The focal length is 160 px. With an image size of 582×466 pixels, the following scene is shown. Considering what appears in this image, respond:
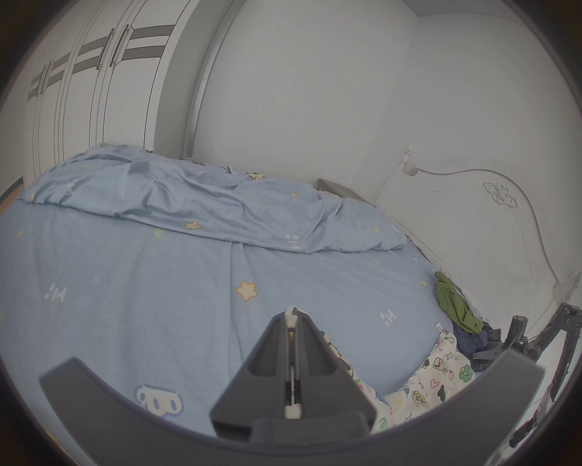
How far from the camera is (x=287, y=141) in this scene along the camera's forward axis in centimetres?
120.0

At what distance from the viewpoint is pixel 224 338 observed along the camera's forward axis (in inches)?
6.71

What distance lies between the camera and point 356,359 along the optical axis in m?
0.195

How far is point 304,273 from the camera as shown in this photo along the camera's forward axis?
1.073 feet

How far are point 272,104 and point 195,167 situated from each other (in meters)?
0.895

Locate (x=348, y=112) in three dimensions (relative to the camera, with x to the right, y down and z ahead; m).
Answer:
(0.519, -1.074, 1.144)

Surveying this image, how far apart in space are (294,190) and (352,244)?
290 mm

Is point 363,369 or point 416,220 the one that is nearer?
point 363,369

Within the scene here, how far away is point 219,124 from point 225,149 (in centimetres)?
20.1

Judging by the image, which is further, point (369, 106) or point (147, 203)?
point (369, 106)

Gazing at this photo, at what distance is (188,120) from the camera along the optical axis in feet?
2.856

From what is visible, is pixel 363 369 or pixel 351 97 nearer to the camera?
pixel 363 369

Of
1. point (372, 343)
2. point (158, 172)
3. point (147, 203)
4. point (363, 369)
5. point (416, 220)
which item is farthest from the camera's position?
point (416, 220)

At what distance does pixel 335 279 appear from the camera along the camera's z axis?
13.45 inches

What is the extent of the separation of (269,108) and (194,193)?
3.617 ft

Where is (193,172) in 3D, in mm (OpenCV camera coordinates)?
(-304, -192, 432)

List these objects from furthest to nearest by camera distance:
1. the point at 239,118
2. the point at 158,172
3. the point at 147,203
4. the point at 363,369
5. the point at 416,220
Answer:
the point at 239,118
the point at 416,220
the point at 158,172
the point at 147,203
the point at 363,369

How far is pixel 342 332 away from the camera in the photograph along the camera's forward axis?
23.4 cm

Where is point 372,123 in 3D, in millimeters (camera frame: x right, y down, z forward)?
(806, -1063, 1234)

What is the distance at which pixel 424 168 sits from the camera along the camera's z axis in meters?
0.828

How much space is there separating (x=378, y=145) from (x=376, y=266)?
1343mm

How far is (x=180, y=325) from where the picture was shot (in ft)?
0.521

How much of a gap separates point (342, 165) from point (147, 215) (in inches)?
62.21
